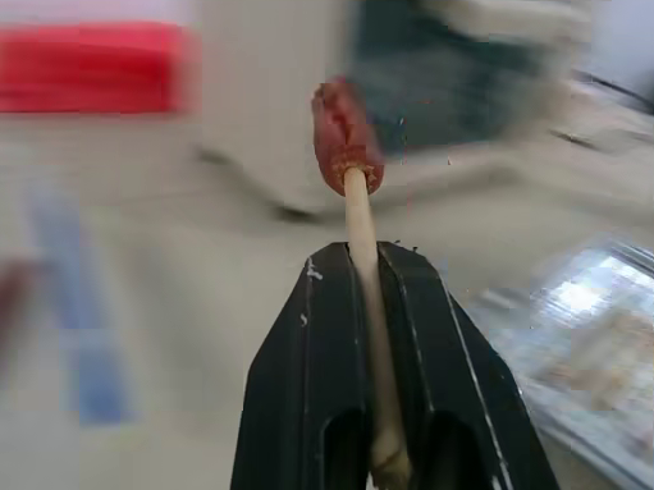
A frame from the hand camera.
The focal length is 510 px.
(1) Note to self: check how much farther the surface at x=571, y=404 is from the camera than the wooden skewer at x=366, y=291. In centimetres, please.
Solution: 14.2 centimetres
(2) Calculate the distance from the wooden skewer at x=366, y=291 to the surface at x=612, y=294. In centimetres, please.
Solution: 28.6 centimetres
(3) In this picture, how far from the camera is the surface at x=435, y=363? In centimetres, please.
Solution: 6.5 centimetres
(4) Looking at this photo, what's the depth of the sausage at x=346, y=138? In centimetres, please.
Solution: 13.4 centimetres
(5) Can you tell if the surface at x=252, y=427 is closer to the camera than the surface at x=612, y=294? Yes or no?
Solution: yes
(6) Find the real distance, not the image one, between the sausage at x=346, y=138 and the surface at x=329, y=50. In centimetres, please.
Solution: 17.4 centimetres
